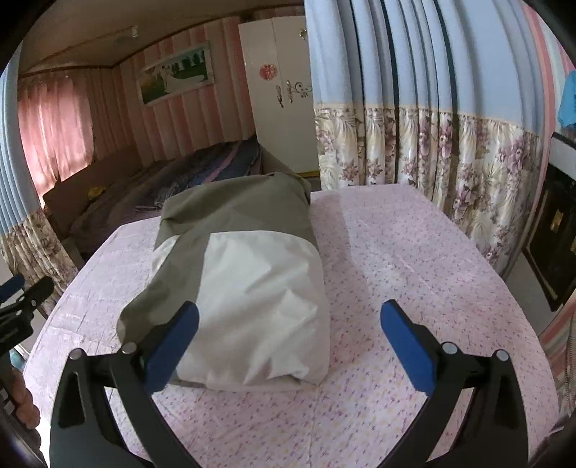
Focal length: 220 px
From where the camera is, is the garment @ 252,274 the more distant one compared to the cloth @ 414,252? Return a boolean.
false

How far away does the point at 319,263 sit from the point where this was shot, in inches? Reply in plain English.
Along the camera's viewing axis, the point at 319,263 is 11.2 in out.

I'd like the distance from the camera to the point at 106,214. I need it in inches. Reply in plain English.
The z-distance from the camera to the point at 106,214 is 59.0 in.

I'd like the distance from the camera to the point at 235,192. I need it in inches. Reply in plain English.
The point at 235,192 has a depth from the camera of 14.4 in.

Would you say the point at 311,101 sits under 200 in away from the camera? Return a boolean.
true

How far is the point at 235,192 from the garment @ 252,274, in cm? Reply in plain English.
In the real scene, the point at 235,192 and the garment @ 252,274 are separated by 18.3 cm, point to point.

